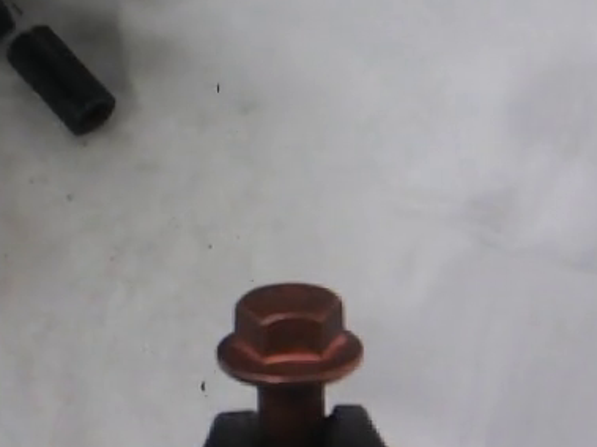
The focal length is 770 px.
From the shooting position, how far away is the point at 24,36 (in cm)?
25.4

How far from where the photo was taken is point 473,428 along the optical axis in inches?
9.71

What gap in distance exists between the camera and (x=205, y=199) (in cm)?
25.8

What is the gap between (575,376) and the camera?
0.818 ft

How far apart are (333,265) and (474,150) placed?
0.062 m

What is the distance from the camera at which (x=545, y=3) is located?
0.270 metres

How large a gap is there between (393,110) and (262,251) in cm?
6.5

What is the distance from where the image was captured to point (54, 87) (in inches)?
9.84

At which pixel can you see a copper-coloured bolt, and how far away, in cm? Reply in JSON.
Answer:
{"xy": [289, 339], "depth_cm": 9.6}

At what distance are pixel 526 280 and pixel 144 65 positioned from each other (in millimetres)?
147

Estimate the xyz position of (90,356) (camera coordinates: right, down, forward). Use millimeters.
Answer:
(-67, 43, 248)

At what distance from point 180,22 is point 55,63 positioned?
0.045 m

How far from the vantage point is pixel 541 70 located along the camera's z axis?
0.874 ft

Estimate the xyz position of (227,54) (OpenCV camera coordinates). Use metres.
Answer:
(-0.024, -0.058, 0.266)

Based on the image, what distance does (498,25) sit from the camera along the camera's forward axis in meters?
0.269
